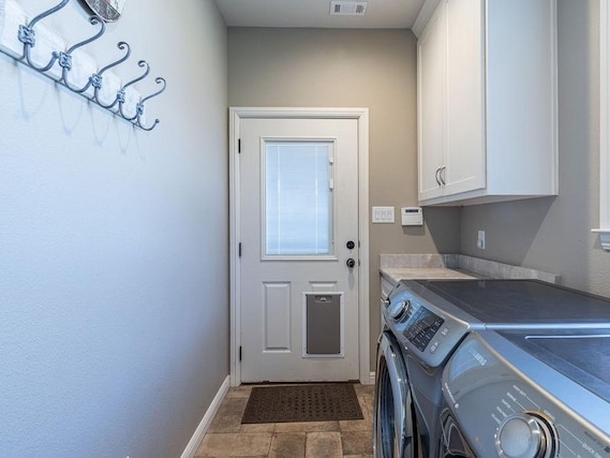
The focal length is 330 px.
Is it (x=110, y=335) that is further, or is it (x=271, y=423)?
(x=271, y=423)

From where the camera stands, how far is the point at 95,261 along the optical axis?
957 mm

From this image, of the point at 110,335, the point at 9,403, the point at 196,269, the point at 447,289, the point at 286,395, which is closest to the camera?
the point at 9,403

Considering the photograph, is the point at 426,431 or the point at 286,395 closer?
the point at 426,431

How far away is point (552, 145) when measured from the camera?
1.42m

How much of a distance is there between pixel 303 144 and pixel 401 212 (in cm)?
88

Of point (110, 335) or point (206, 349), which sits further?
point (206, 349)

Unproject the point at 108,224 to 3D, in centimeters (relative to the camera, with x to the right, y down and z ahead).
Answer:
(-59, -1, 102)

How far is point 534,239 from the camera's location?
5.18 ft

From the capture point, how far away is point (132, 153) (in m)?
1.18

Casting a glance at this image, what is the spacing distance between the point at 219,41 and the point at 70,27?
62.2 inches

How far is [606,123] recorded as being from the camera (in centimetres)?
115

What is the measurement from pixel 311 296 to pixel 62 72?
1.98 m

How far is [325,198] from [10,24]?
6.39 ft

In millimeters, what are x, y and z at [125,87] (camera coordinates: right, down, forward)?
(-589, -467, 1114)

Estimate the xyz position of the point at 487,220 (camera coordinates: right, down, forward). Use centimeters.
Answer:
(113, -5, 203)

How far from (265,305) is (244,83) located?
1.64m

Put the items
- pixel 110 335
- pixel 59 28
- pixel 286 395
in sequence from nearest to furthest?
1. pixel 59 28
2. pixel 110 335
3. pixel 286 395

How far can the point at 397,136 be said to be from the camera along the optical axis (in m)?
2.44

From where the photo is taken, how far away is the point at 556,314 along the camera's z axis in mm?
881

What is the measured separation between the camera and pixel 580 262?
4.26ft

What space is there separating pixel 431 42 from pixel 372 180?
0.95m

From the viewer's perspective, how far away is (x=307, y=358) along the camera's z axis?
247cm
